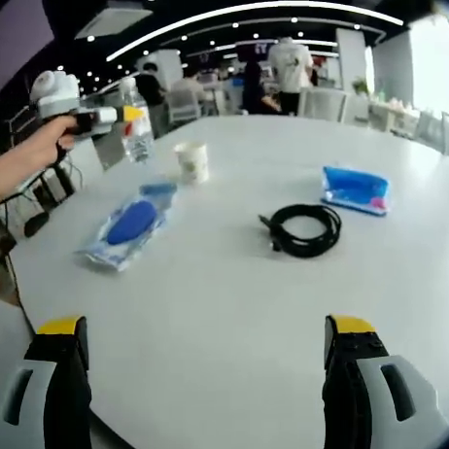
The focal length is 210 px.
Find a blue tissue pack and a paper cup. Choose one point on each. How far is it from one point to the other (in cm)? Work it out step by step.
Blue tissue pack: pixel (354, 189), depth ≈ 28.8 cm
Paper cup: pixel (192, 155), depth ≈ 38.2 cm
Offset in the image plane ≈ 29.5 cm
Depth offset = 38.2 - 28.8 = 9.4 cm
Distance = sqrt(offset in the image plane^2 + depth offset^2) = sqrt(29.5^2 + 9.4^2) = 31.0 cm
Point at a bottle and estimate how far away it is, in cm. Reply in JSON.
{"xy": [138, 141], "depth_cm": 35.1}
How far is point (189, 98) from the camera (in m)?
2.507
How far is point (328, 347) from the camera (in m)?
0.073
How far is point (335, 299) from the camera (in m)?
0.179
